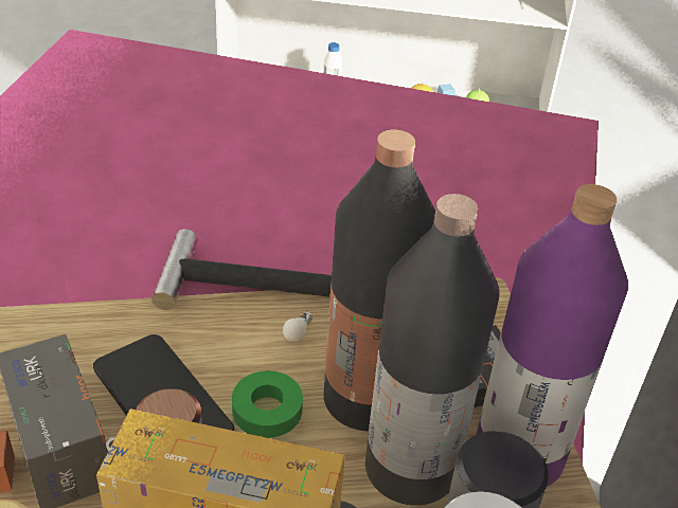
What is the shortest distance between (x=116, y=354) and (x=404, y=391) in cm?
34.7

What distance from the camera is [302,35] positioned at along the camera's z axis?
2.44 m

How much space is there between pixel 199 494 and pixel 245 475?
1.27 inches

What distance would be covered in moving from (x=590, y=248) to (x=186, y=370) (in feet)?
1.44

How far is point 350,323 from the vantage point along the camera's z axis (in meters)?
0.80

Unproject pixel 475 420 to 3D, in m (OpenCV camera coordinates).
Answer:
(0.136, 0.167, 0.904)

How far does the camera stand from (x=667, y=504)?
1337mm

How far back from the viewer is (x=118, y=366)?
921 millimetres

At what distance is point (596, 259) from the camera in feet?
2.25

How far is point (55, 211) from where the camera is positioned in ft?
3.67

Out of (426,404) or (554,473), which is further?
(554,473)

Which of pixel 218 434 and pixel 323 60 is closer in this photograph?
pixel 218 434

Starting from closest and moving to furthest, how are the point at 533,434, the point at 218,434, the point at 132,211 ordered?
the point at 218,434, the point at 533,434, the point at 132,211

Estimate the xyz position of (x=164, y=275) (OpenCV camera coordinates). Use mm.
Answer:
(-193, 24, 1003)

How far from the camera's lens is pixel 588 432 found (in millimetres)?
2000

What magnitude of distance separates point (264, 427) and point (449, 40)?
173.5cm

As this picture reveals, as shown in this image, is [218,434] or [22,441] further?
[22,441]

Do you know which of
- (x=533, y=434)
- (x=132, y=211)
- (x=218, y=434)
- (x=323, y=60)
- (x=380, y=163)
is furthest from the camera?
(x=323, y=60)

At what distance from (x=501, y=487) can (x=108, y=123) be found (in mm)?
808

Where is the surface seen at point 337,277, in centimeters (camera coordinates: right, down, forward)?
(-0.1, 2.1, 78.8)

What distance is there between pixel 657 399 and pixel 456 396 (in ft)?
3.05

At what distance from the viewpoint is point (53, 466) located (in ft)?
2.52

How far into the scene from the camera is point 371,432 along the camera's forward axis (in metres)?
0.81
